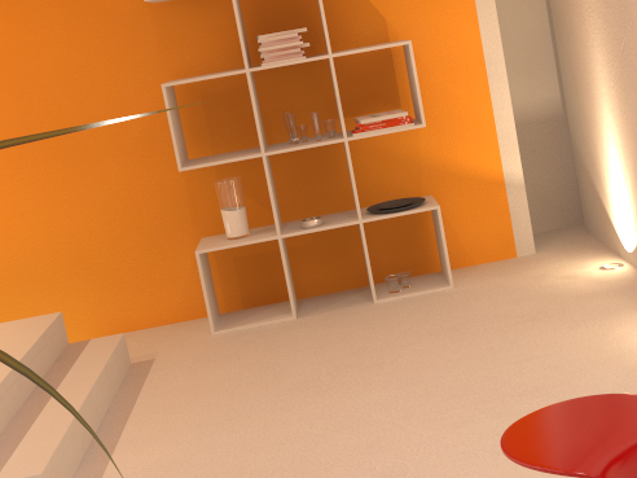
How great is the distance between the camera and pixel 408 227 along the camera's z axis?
591cm

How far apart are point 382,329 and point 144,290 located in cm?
145

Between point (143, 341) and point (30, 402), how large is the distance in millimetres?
1257

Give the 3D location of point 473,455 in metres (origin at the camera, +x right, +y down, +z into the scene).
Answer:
(0.47, 0.66, 3.51)

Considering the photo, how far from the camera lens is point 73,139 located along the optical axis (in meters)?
5.80

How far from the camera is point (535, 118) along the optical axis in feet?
20.7

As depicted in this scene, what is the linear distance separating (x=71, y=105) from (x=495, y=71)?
2.12 metres

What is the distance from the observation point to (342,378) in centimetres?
452

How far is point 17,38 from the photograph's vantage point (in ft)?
18.7

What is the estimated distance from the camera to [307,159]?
584cm

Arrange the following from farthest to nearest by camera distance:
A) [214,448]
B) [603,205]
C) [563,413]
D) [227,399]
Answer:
1. [603,205]
2. [227,399]
3. [214,448]
4. [563,413]

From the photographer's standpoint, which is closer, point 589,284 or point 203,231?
point 589,284

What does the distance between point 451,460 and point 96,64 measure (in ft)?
10.1

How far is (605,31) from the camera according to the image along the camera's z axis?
4995 millimetres

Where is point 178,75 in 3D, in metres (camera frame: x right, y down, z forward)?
(-0.70, -0.81, 5.75)

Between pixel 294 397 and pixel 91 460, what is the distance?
76 centimetres

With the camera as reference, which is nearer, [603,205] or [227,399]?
[227,399]

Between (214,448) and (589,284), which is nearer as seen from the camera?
(214,448)

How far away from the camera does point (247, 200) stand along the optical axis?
231 inches

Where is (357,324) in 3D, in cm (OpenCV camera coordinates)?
(18, 39, 526)

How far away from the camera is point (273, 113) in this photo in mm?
5793

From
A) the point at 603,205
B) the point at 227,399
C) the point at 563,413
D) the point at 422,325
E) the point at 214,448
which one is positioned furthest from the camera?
the point at 603,205

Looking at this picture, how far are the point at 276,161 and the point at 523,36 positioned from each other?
1.58 m
